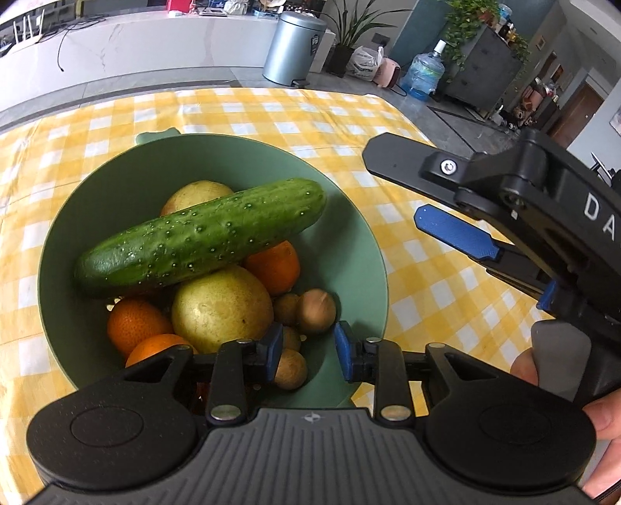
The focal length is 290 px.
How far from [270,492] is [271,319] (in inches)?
5.04

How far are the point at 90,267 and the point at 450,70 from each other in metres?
2.870

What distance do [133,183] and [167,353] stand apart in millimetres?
131

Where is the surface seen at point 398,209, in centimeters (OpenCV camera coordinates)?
(10.6, -6.1, 34.1)

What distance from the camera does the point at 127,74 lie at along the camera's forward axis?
40.15 inches

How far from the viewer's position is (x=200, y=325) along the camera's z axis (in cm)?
14.2

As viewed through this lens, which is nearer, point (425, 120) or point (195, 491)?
point (195, 491)

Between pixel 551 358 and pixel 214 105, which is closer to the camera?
pixel 551 358

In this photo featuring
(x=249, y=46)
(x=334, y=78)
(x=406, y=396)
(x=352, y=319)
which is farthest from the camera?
(x=334, y=78)

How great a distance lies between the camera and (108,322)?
0.136 meters

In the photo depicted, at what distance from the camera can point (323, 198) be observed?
16.6 cm

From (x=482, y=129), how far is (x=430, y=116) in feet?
3.559

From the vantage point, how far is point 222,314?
14.5 cm

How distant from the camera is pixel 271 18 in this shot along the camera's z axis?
1.181m

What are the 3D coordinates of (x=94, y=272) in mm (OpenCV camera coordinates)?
(-115, 7, 122)

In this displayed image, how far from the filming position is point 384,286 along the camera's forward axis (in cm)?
16.0

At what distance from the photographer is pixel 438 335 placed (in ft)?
0.837
